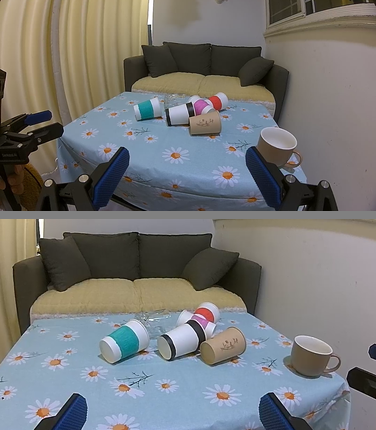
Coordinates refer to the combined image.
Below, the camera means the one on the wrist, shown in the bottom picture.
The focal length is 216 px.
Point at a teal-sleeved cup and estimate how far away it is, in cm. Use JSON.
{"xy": [125, 345], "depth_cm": 43.2}
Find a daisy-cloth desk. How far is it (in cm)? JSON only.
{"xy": [138, 416], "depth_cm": 30.9}
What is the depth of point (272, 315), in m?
1.092
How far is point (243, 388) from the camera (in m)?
0.390
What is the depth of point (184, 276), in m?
1.418
